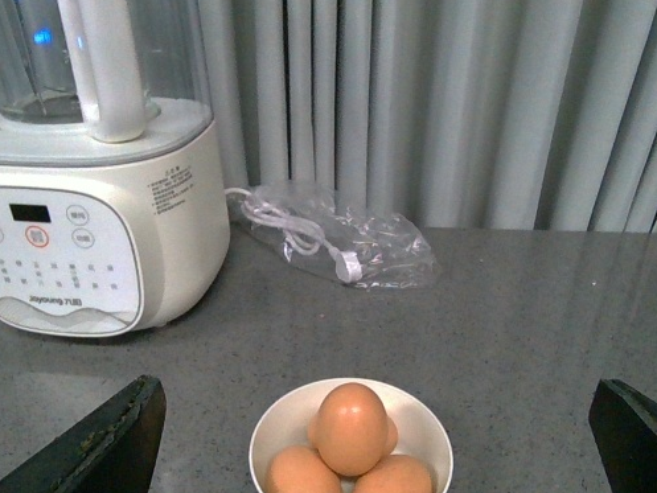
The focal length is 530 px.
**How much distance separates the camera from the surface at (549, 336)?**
47.7 cm.

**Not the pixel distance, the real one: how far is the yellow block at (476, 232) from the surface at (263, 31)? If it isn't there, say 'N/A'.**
N/A

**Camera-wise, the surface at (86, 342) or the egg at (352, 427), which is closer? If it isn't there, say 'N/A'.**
The egg at (352, 427) is nearer.

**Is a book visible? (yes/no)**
no

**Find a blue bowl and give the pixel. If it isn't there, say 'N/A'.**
N/A

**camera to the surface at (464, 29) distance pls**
Approximately 57.0 cm.

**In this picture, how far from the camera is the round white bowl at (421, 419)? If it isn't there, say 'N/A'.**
The camera is 33.1 cm from the round white bowl at (421, 419).

